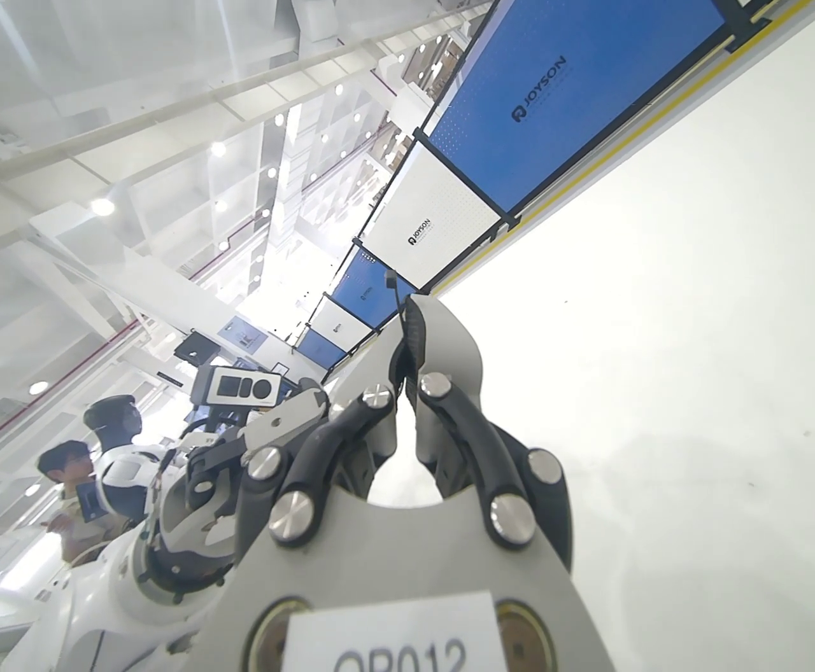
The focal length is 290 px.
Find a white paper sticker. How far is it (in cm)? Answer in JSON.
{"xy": [389, 637], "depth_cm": 4.5}
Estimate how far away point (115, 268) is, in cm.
305.0
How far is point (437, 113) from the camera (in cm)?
178.2
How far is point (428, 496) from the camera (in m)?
0.275
